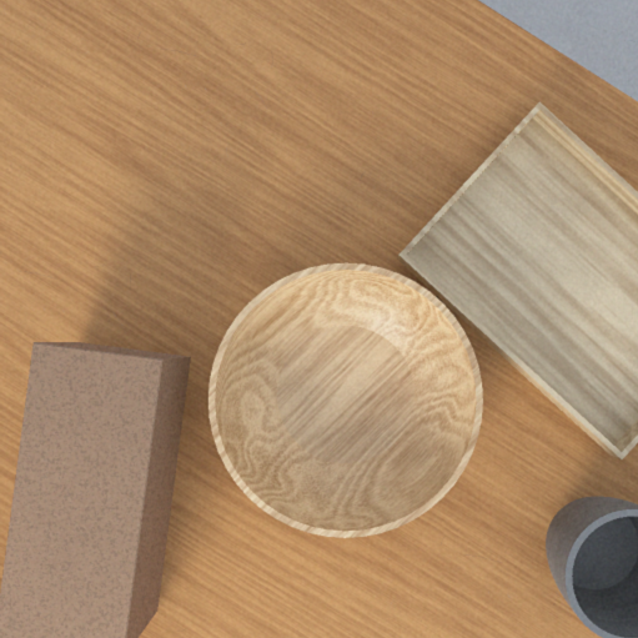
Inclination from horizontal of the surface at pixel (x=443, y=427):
48 degrees
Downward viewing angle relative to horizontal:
87 degrees
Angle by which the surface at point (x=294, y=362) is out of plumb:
89 degrees
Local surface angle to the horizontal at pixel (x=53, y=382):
0 degrees
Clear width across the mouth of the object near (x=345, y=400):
16.9 centimeters
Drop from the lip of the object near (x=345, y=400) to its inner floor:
5.0 centimeters
